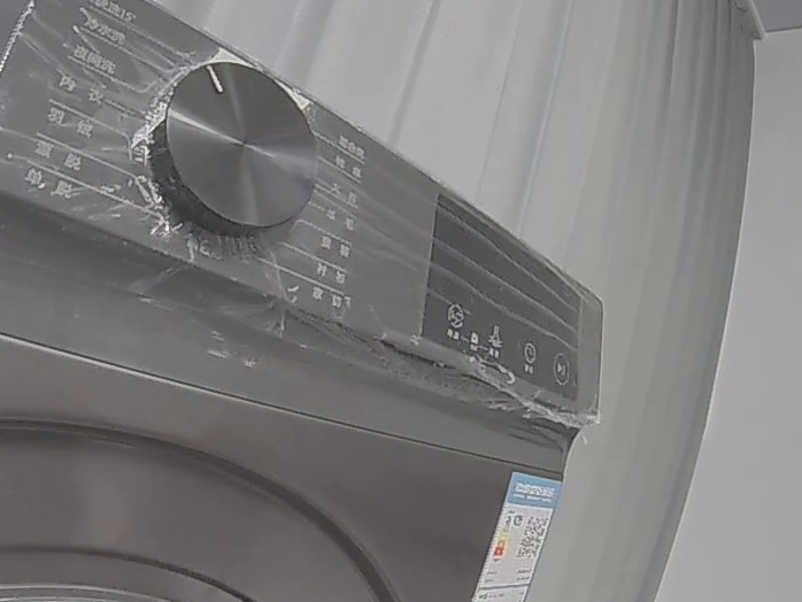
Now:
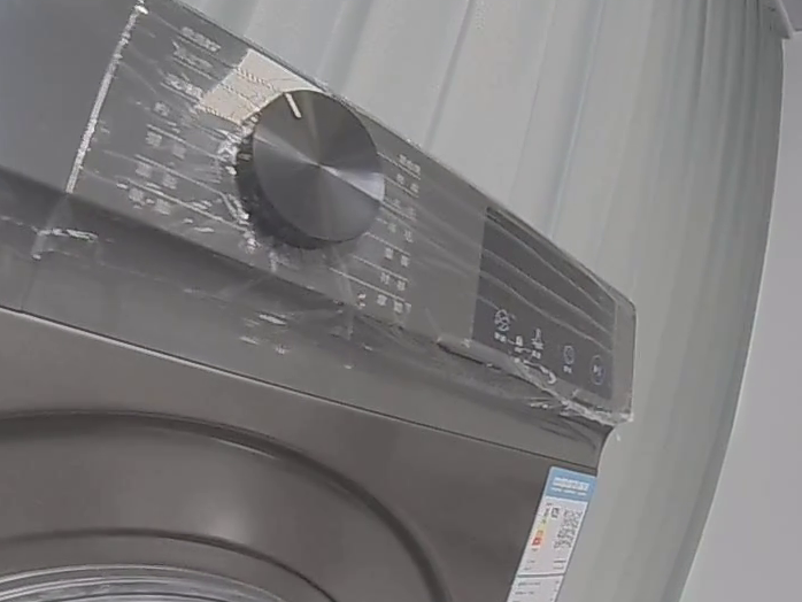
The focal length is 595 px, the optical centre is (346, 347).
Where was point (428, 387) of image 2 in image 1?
[373, 389]
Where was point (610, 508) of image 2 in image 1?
[578, 512]
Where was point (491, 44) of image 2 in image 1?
[458, 41]
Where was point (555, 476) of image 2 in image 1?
[517, 482]
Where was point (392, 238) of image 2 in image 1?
[330, 226]
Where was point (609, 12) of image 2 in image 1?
[579, 10]
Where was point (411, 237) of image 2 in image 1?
[352, 225]
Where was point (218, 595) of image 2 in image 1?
out of view
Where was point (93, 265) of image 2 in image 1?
out of view
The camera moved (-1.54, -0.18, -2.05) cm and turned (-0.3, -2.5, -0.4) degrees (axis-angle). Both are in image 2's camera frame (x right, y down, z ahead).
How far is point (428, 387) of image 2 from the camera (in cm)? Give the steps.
In image 1: (373, 389)
Lens distortion: small
Corrected for the turn = (373, 389) rotated by (0.3, 2.5, 0.4) degrees = (399, 386)
Shift in x = 399 - 428 = -29 px
Pixels from centre = 399 - 346 = 53 px
Depth = (focal length * move right - pixels from centre * move ahead) / shift = (595 * (-1.54) - 53 * (-2.05)) / (-29) = (-916.3 - (-108.65)) / (-29) = -807.65 / (-29) = 27.8 cm
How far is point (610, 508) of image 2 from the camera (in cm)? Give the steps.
In image 1: (578, 512)
Lens distortion: too large to triangulate
Depth ~ 157.5 cm
